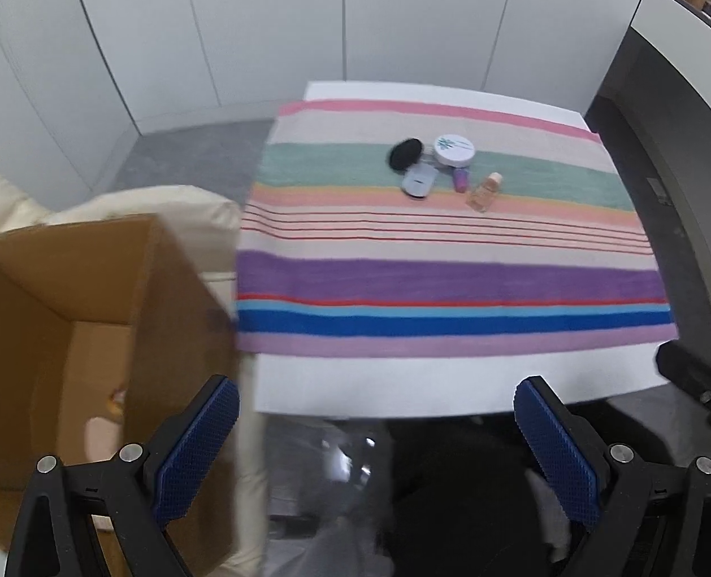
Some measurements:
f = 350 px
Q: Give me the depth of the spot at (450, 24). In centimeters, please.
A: 78.5
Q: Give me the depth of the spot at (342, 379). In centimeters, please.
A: 33.5
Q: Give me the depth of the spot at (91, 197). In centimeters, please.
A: 96.8
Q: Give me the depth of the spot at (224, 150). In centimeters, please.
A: 110.2
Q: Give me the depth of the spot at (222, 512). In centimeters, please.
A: 27.4
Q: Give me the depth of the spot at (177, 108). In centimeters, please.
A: 109.3
